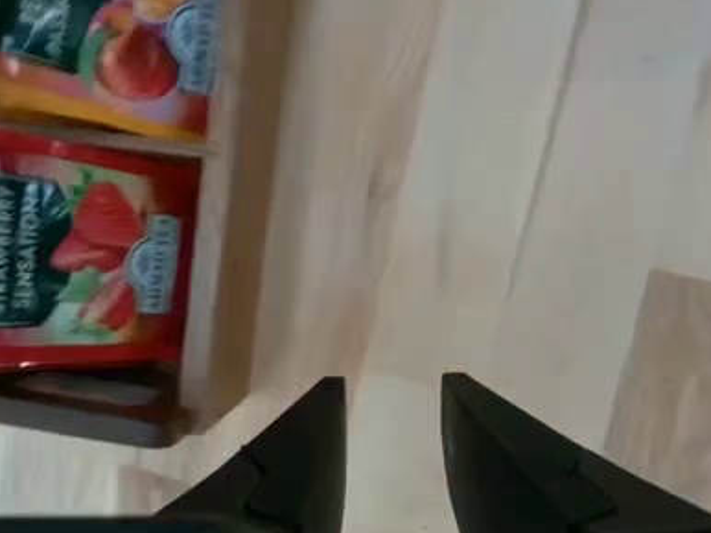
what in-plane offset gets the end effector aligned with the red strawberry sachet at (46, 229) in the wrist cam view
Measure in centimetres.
left: 9.4, up: 1.7
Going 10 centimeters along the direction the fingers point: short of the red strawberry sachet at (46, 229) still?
no
